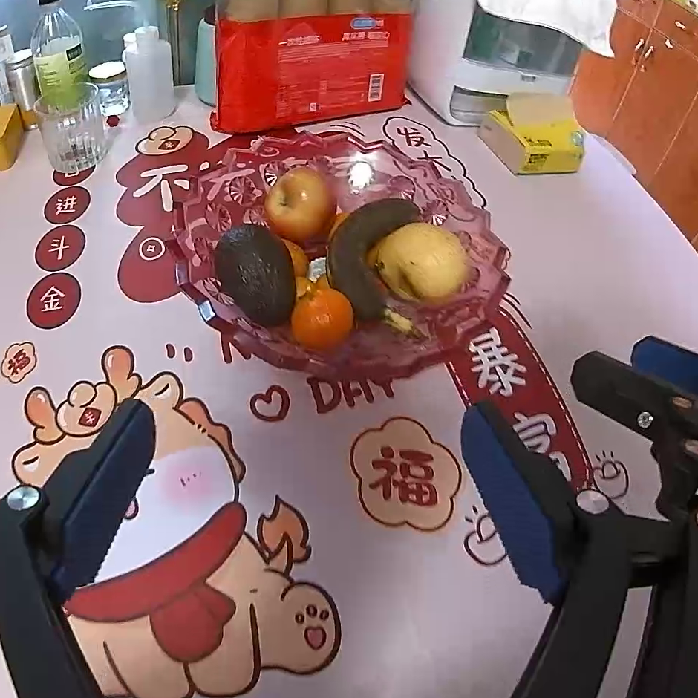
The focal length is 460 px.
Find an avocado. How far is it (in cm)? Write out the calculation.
Position in the image: (253, 263)
Edge pixels: (223, 235), (292, 308)
Size in pixels = √((292 − 223)² + (308 − 235)²) = 100 px
Physical size ≈ 7.3 cm
Depth = focal length × physical size ÷ size in pixels = 460 × 7.3 ÷ 100 = 33.6 cm
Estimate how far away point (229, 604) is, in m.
0.235
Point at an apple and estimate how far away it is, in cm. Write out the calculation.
Position in the image: (298, 206)
Edge pixels: (271, 189), (329, 221)
Size in pixels = √((329 − 271)² + (221 − 189)²) = 66 px
Physical size ≈ 5.8 cm
Depth = focal length × physical size ÷ size in pixels = 460 × 5.8 ÷ 66 = 40.4 cm
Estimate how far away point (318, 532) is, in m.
0.272
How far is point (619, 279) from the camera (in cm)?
45.8
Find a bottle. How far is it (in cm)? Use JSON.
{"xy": [59, 59], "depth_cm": 47.7}
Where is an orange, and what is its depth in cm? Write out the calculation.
Position in the image: (324, 316)
Edge pixels: (291, 319), (353, 319)
Size in pixels = 353 − 291 = 62 px
Physical size ≈ 4.4 cm
Depth = focal length × physical size ÷ size in pixels = 460 × 4.4 ÷ 62 = 32.6 cm
